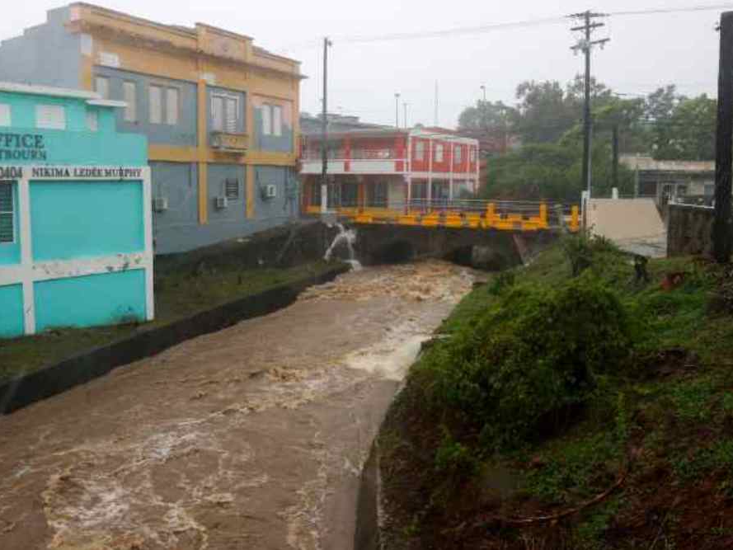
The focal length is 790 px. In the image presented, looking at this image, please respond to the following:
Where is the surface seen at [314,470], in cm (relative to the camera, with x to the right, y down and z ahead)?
(-74, 278, 1115)

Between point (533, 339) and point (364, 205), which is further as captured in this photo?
point (364, 205)

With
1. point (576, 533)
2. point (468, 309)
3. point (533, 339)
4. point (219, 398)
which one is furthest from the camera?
point (468, 309)

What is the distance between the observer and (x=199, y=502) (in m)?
9.97

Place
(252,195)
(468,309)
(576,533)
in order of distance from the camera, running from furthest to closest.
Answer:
(252,195), (468,309), (576,533)

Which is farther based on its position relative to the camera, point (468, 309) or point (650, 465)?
point (468, 309)

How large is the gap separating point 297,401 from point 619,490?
8905mm

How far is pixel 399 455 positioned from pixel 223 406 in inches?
206

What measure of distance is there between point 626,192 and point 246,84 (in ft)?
71.5

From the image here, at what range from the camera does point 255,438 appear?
12372 mm

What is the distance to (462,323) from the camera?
15082 mm

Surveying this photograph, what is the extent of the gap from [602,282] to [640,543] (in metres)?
5.32

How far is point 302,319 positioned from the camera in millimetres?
23039

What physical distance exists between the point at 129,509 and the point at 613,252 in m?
13.5

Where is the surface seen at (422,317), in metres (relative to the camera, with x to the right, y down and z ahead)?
(1.64, 1.24, 23.29)

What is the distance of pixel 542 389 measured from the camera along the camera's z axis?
803 cm

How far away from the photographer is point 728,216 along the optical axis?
1229 cm

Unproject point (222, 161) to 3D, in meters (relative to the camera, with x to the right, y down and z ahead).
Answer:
(-5.63, -4.44, 30.41)

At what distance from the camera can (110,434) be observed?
12.5m

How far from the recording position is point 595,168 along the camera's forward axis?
43026 millimetres

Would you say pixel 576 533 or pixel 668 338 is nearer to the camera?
pixel 576 533

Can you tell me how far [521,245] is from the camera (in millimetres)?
31085

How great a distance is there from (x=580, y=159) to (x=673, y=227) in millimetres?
28467
